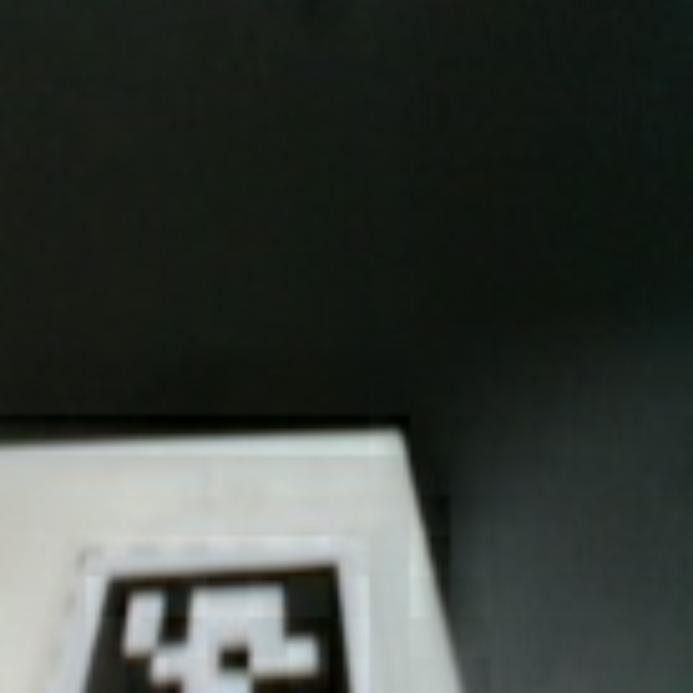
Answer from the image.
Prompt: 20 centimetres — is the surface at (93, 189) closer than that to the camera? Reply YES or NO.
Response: YES.

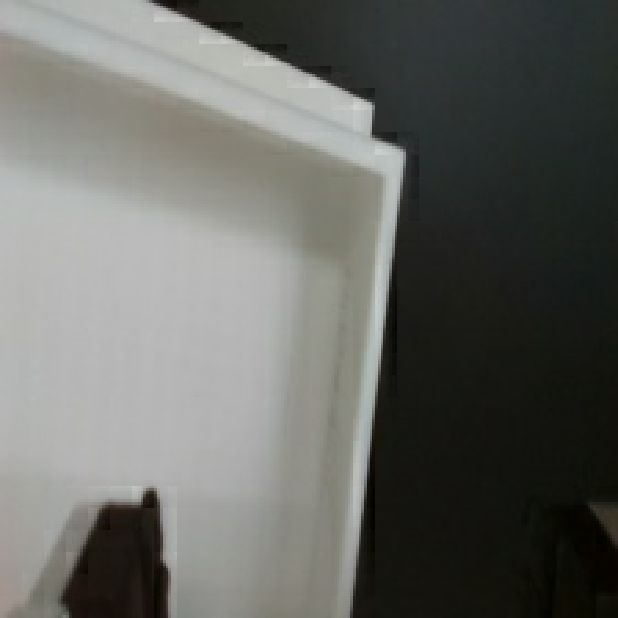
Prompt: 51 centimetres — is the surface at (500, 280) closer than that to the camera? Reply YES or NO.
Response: YES.

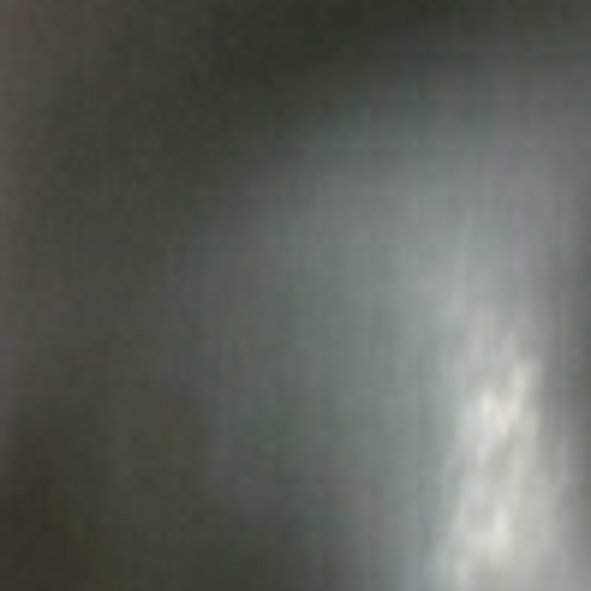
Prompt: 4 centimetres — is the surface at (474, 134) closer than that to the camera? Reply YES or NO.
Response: NO.

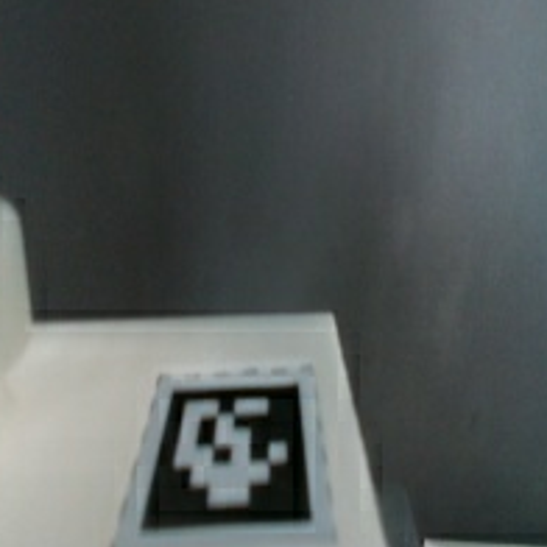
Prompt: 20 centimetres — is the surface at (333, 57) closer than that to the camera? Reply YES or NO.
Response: YES.

